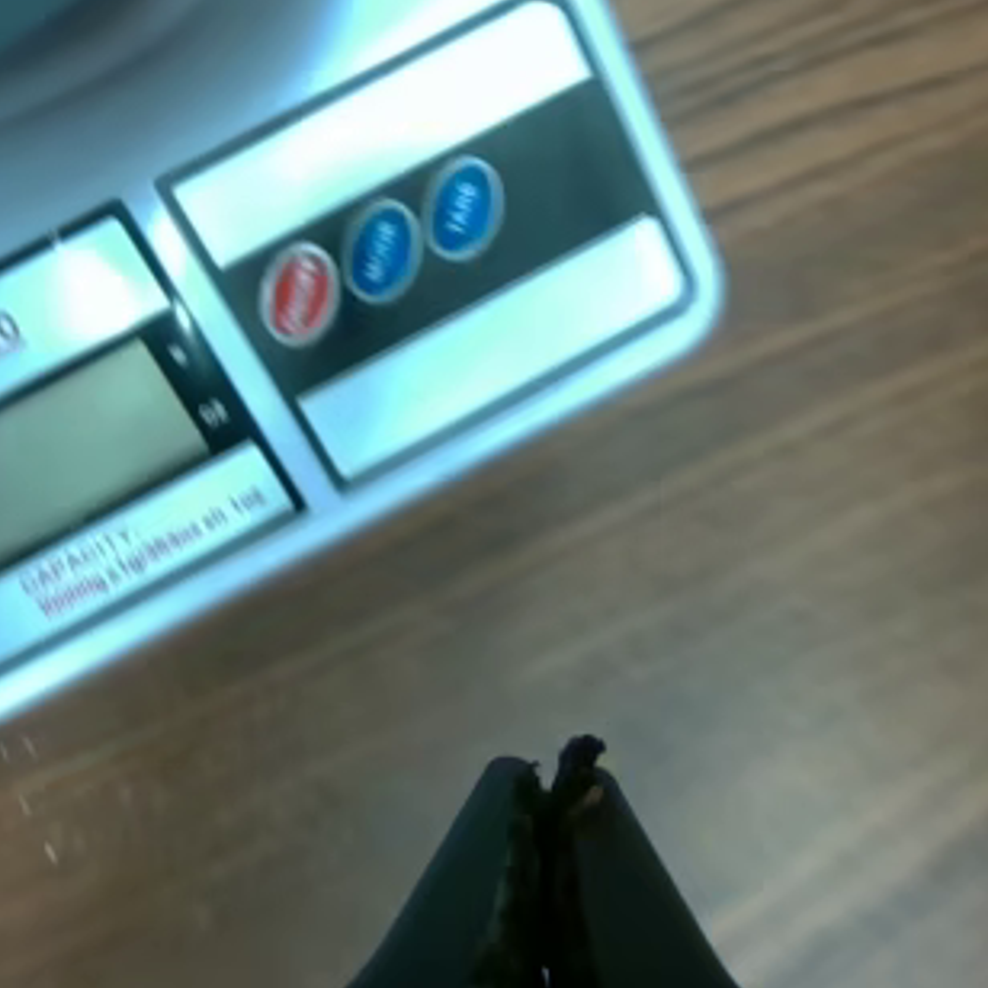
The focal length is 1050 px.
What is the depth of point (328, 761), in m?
0.19
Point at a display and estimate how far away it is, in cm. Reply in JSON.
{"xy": [4, 485], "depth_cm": 15.9}
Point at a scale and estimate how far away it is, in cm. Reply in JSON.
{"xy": [68, 328], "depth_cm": 15.5}
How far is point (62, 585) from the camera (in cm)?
16.4
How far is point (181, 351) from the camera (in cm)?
15.9
